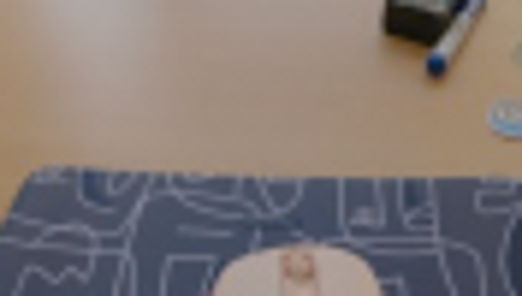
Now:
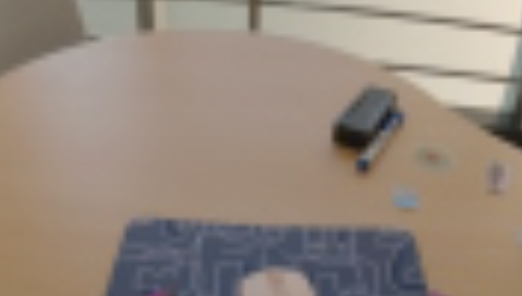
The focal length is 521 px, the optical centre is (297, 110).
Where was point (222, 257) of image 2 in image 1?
[178, 243]
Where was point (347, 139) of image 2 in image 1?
[407, 28]
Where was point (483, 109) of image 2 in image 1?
out of view
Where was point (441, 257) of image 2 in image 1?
out of view
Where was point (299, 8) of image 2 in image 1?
out of view
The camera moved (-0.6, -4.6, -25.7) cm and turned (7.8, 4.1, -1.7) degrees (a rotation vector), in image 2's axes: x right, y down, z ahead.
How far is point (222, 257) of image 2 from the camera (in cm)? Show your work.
In image 1: (178, 243)
Lens distortion: too large to triangulate
Estimated depth ≈ 49.0 cm
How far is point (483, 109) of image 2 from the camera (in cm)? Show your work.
In image 1: out of view, so can't triangulate
Estimated depth ≈ 206.5 cm
